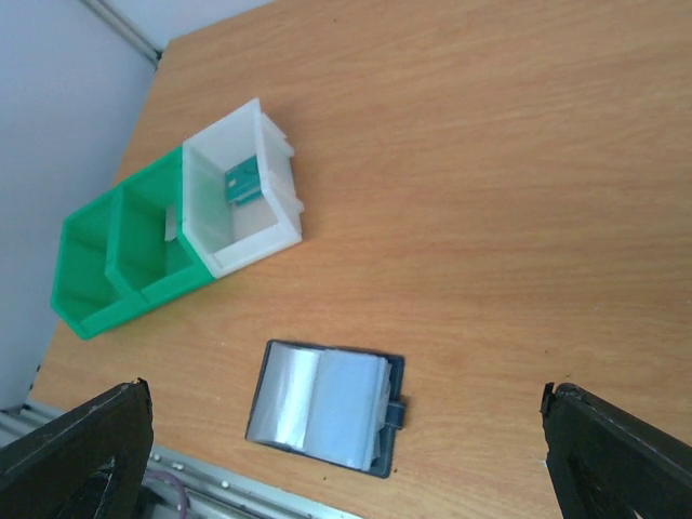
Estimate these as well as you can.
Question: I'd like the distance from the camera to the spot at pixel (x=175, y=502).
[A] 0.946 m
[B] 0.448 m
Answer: B

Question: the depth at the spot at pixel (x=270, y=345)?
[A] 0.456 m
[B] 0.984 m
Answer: A

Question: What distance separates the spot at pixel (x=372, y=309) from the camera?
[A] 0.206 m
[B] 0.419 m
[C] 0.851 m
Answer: B

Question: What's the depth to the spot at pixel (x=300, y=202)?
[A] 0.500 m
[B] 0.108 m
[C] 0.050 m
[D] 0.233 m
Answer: A

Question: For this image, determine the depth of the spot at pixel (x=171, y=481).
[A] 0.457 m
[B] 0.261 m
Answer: A

